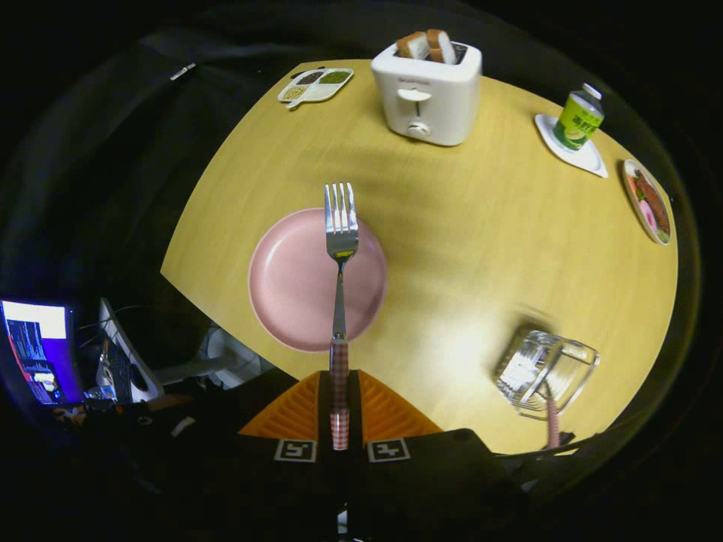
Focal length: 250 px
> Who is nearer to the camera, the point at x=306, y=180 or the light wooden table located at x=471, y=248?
light wooden table located at x=471, y=248
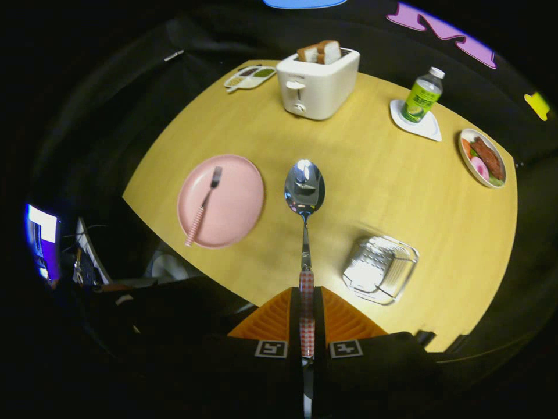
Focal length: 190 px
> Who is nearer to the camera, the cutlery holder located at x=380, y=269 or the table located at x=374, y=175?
cutlery holder
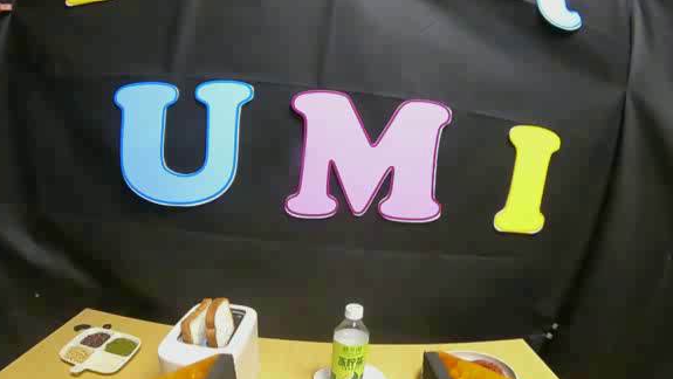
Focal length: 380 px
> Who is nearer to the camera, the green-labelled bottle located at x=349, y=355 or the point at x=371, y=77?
green-labelled bottle located at x=349, y=355
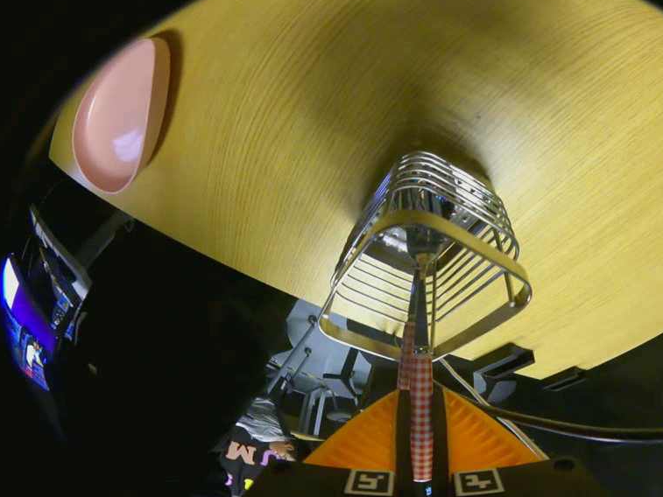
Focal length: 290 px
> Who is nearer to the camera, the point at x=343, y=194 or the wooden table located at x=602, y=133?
wooden table located at x=602, y=133
